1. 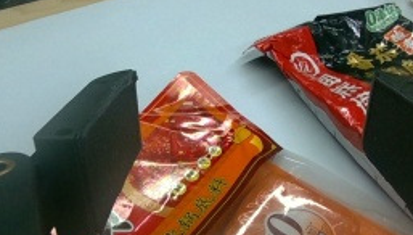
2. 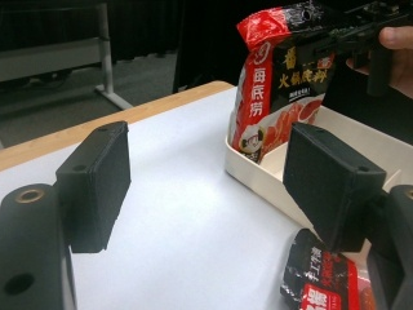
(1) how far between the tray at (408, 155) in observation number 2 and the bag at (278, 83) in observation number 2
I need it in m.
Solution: 0.182 m
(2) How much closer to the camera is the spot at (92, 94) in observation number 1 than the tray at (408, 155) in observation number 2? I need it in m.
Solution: 0.263 m
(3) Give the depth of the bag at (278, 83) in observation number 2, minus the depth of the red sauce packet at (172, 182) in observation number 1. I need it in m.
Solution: 0.137 m
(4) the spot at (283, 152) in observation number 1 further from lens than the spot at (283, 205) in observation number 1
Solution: yes
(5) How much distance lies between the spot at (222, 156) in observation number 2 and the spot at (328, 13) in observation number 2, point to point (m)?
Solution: 0.229 m
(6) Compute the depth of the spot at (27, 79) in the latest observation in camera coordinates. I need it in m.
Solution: 1.883 m
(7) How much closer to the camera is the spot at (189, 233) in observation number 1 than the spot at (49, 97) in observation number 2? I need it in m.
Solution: 1.648 m
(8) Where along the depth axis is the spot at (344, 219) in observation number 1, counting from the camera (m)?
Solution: 0.180 m
